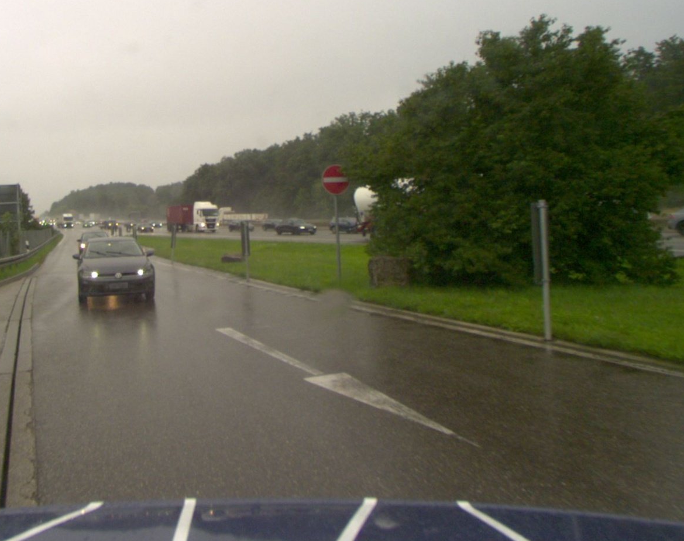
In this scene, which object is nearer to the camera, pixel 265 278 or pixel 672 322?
pixel 672 322

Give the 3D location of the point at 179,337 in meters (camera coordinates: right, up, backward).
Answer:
(-2.50, -1.05, -7.87)

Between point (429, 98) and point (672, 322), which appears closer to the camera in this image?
point (672, 322)

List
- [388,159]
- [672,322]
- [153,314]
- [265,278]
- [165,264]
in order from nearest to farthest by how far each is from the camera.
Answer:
[672,322], [153,314], [388,159], [265,278], [165,264]

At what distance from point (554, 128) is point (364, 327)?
5119 mm

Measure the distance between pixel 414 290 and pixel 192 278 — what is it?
8.43m

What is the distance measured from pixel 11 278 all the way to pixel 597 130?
16.8 metres

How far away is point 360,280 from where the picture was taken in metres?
15.0

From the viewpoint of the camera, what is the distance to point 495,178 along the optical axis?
11.2 meters

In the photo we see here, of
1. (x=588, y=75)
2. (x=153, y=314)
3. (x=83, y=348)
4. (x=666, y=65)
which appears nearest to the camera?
(x=83, y=348)

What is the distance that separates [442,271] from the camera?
467 inches

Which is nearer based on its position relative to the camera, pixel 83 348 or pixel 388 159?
pixel 83 348

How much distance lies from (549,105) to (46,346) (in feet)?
32.0

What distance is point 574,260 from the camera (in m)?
11.9

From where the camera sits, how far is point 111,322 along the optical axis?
1052 centimetres

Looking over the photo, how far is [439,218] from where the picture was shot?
12.4 metres

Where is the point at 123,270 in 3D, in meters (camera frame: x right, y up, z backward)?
(-4.72, -0.04, -10.77)

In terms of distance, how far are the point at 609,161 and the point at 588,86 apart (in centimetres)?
139

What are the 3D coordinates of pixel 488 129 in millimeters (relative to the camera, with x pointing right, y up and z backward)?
(2781, 2916, -12056)

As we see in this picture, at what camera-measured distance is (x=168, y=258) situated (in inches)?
1049

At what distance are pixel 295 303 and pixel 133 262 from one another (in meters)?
3.76

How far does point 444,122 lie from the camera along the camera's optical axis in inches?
474

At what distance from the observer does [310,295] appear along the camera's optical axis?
12.7 m
